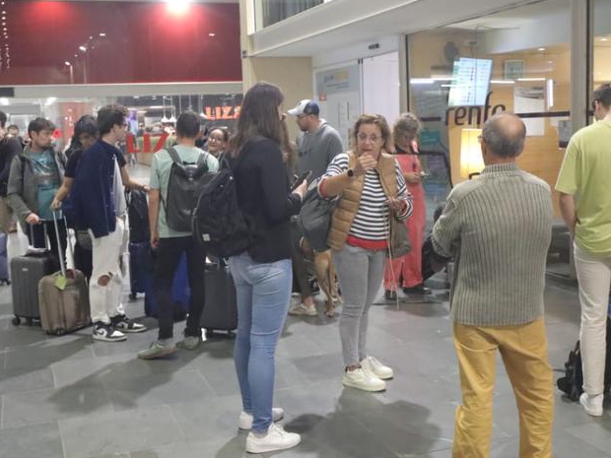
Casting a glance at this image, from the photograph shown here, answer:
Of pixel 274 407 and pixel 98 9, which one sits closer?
pixel 274 407

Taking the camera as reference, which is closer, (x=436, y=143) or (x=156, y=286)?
(x=156, y=286)

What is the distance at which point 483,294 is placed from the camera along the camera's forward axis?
118 inches

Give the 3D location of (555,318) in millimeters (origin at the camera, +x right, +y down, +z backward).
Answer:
(2000, 717, -6124)

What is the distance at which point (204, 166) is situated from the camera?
16.8ft

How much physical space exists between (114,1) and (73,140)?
1261 centimetres

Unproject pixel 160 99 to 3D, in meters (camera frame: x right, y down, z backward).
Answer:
(-3.71, -3.29, -19.13)

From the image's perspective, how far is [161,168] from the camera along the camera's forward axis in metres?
5.05

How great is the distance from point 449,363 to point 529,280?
2.20 meters

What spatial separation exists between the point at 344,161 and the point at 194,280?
5.13 feet

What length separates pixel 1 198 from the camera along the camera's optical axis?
8208 millimetres

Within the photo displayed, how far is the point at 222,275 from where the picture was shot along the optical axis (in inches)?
223

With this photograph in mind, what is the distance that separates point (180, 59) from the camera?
19.1 metres

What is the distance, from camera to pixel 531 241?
9.74 ft

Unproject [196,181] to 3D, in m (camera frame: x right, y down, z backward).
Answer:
(-0.73, -0.32, -5.01)

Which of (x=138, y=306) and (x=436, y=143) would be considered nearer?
(x=138, y=306)

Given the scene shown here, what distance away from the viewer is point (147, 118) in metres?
18.8

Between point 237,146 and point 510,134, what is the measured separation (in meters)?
1.30

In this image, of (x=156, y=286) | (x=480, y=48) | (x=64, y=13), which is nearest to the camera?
(x=156, y=286)

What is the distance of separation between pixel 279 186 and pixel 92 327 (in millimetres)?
3314

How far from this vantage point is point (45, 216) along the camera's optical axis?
640cm

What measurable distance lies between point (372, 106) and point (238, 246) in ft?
27.4

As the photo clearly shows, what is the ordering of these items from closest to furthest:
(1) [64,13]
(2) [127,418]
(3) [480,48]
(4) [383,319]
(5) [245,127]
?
(5) [245,127]
(2) [127,418]
(4) [383,319]
(3) [480,48]
(1) [64,13]
